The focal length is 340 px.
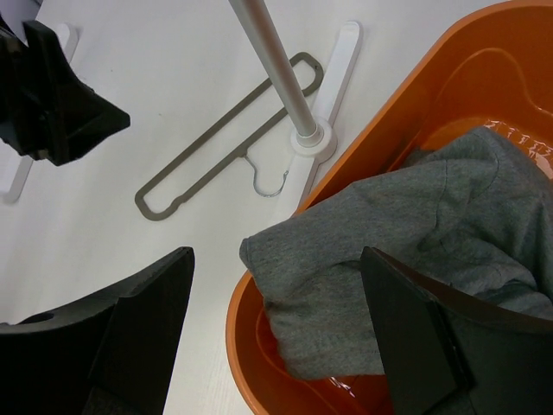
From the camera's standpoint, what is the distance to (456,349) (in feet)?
0.232

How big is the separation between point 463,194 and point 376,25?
36.5 centimetres

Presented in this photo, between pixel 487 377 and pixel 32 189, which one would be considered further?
pixel 32 189

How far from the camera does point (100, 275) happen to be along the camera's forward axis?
0.496 m

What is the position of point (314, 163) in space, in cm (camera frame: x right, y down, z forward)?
(4.4, -6.0, 43.2)

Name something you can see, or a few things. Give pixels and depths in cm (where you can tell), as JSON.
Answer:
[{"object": "hanger", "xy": [229, 134]}, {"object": "shorts", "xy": [406, 251], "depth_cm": 24.4}]

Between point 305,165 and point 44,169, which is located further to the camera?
point 44,169

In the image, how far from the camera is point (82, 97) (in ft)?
0.861

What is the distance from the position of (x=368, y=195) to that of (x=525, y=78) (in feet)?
0.710

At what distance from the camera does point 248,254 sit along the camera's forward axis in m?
0.225

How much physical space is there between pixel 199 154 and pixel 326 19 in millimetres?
283

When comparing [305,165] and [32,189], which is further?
[32,189]

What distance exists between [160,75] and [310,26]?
0.866 ft

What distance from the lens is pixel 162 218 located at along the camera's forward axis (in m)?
0.493

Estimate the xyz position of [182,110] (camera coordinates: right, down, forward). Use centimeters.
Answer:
(-15.6, -16.2, 54.0)

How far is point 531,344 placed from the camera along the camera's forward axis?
0.049 metres

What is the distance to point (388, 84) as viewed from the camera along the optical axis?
45.5cm

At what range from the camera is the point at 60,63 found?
0.741ft
